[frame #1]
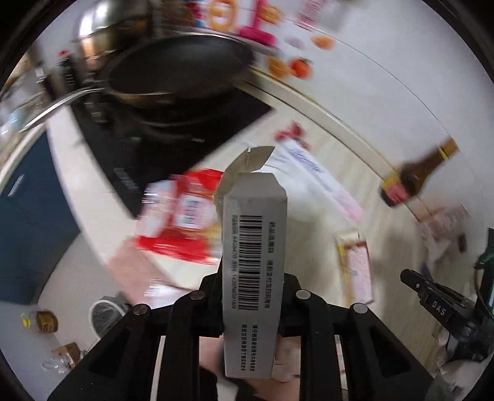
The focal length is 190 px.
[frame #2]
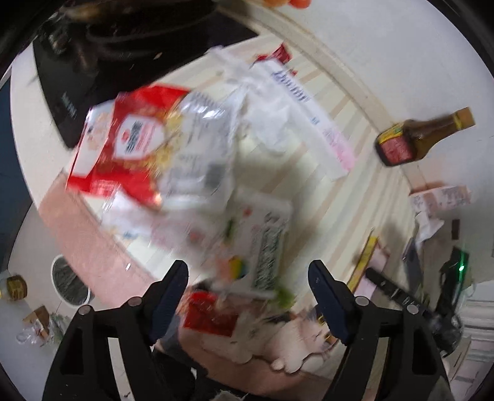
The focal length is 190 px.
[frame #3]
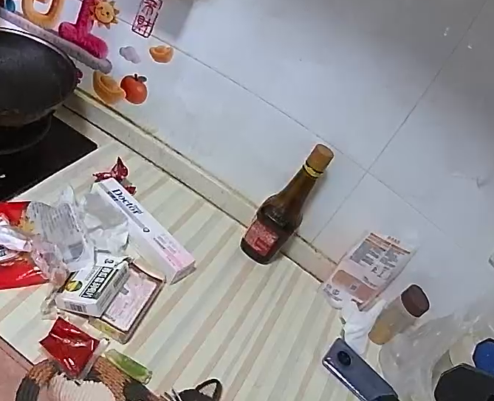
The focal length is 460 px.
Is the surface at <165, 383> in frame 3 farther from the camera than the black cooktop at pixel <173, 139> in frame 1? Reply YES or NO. YES
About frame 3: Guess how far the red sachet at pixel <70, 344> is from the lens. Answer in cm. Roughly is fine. 52 cm
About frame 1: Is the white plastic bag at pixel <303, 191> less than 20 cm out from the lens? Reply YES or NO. NO
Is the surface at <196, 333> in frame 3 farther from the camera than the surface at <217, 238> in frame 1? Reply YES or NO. YES
